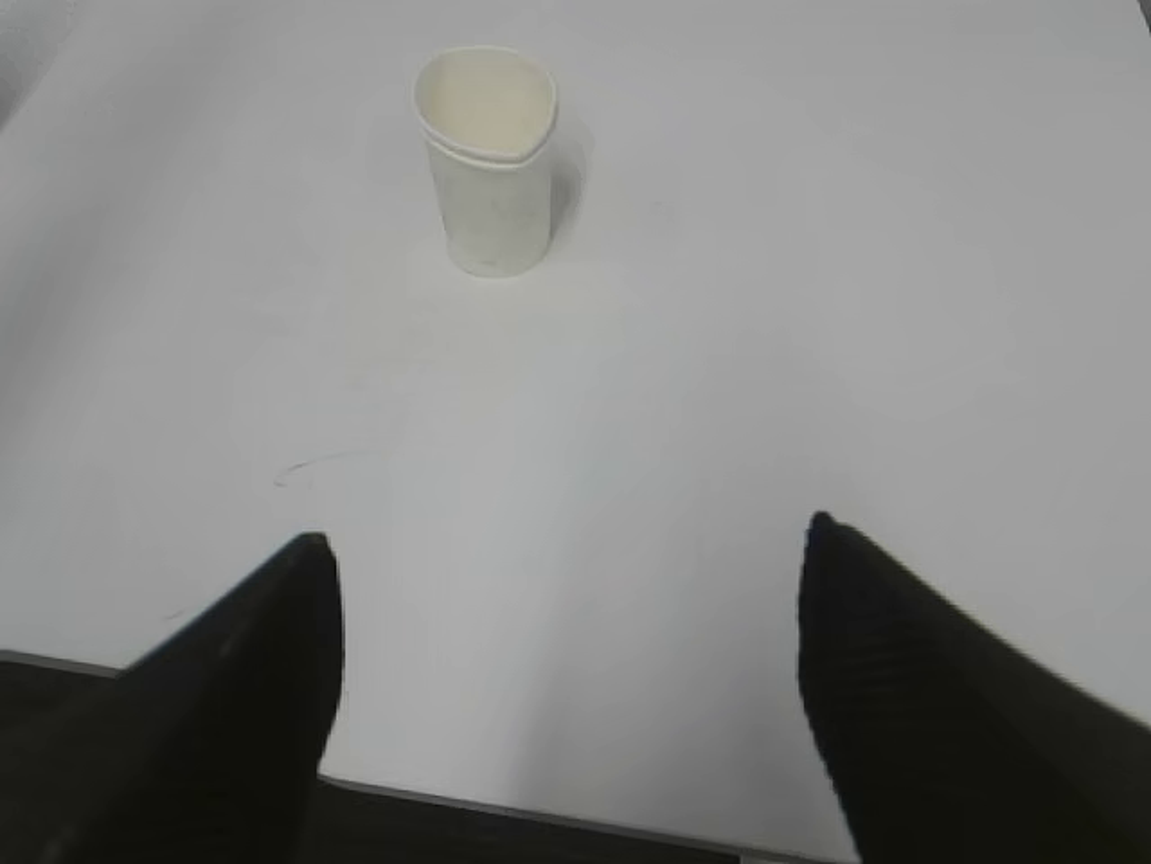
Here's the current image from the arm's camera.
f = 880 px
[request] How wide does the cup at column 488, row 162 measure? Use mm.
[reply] 55 millimeters.
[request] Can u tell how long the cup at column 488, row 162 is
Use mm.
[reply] 107 millimeters.
